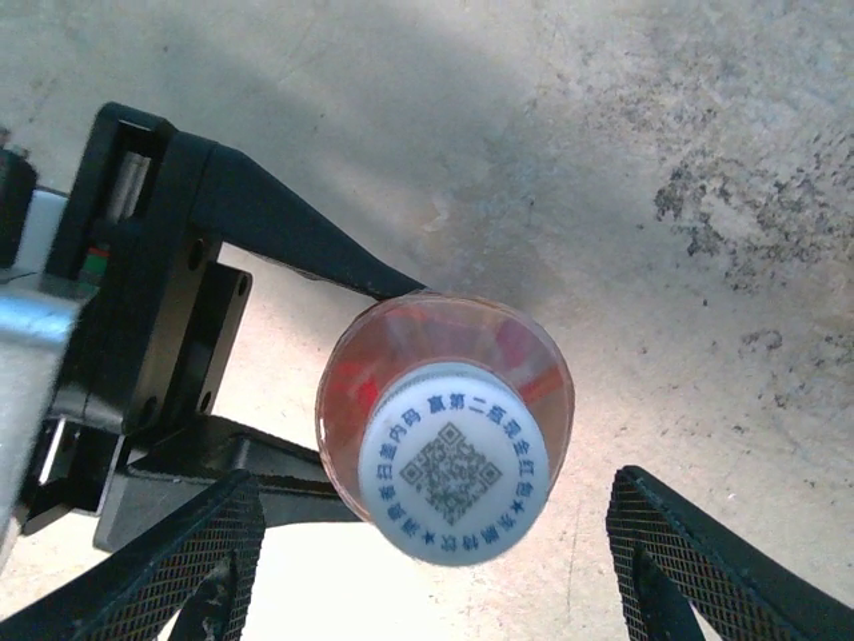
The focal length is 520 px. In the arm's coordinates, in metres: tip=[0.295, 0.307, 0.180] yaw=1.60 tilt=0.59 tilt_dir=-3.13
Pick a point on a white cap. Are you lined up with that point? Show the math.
White cap: at (451, 457)
Where the gripper would land: (435, 495)
Gap right in the image ≈ 0.003 m
Gap up in the image ≈ 0.010 m
Image right, in the arm's axes = (cos(yaw), sin(yaw)) = (cos(1.60), sin(1.60)) = (-0.029, 1.000)
Image up, in the arm's axes = (-sin(yaw), cos(yaw)) = (-1.000, -0.029)
Move = gap right · image right + gap up · image up = 0.003 · (-0.029, 1.000) + 0.010 · (-1.000, -0.029) = (-0.010, 0.003) m
Target = tip + move = (0.295, 0.307) + (-0.010, 0.003) = (0.285, 0.310) m
Length of the move = √((-0.010)² + 0.003²) = 0.010 m
Lined up (within 0.02 m)? 0.010 < 0.02, so yes
